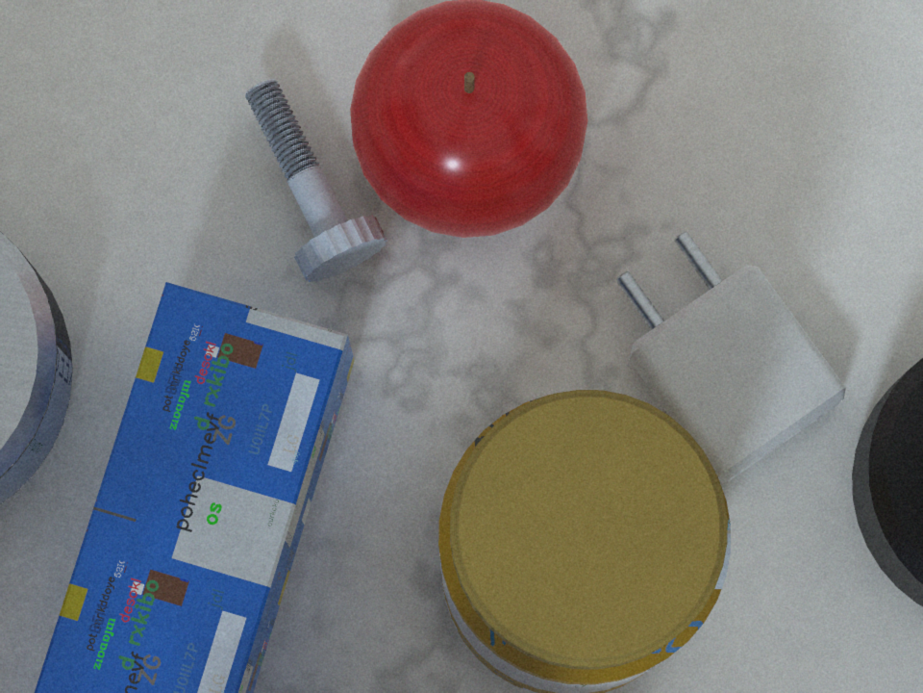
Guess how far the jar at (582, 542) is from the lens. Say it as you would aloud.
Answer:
five hundred thirty-nine millimetres
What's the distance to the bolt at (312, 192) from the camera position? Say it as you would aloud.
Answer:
six hundred fifty-two millimetres
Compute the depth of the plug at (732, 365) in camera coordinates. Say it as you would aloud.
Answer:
six hundred forty-five millimetres
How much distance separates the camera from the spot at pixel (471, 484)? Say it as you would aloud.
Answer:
five hundred forty-one millimetres
